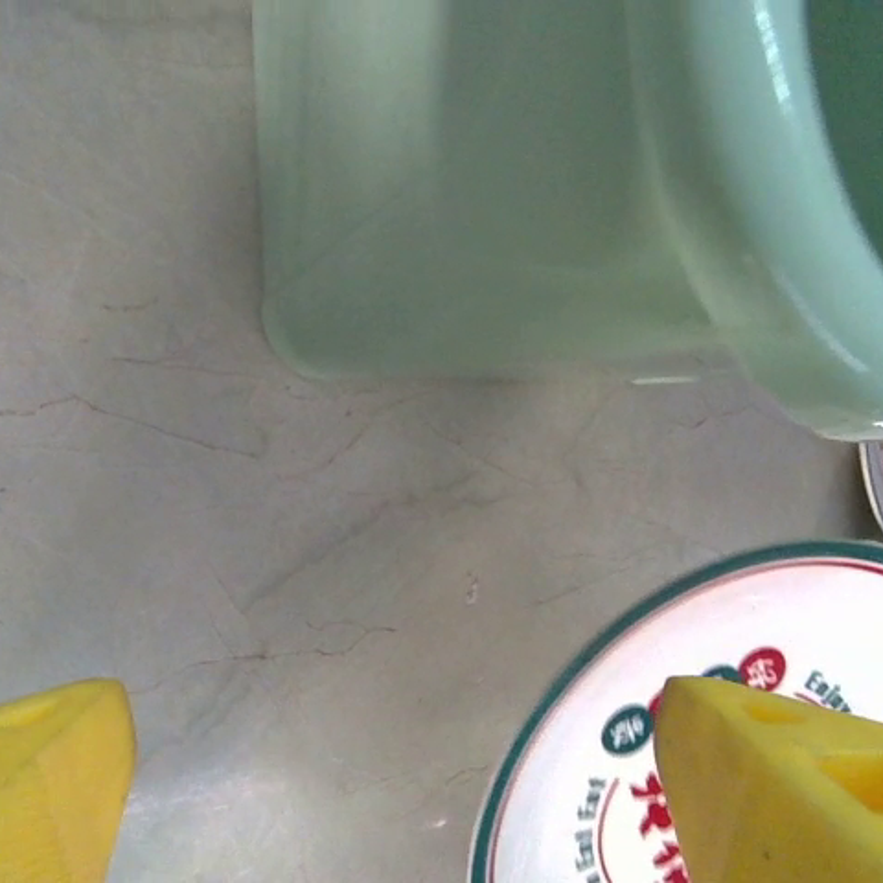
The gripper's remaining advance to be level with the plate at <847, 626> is 95 millimeters.
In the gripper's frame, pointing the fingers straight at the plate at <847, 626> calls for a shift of 133 millimeters to the right and 66 millimeters down.
